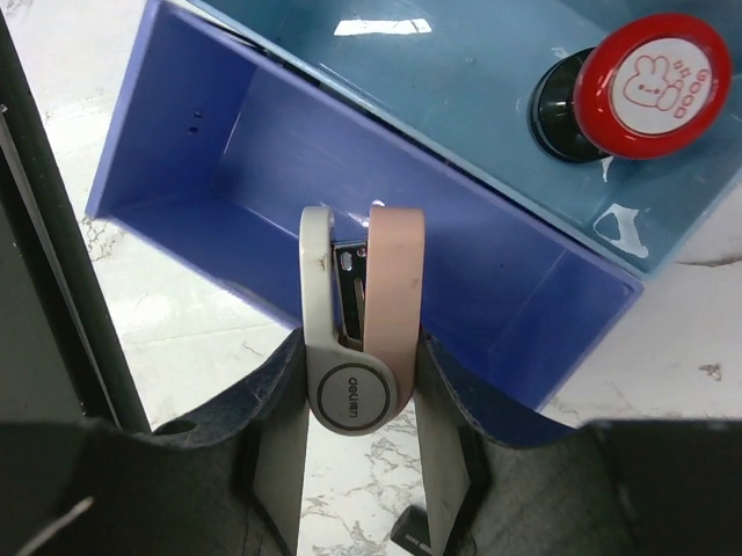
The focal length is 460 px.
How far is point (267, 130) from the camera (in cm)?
21.0
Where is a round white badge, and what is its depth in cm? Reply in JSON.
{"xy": [661, 87], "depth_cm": 11.2}
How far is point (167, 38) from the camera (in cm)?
13.5
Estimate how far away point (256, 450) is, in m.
0.071
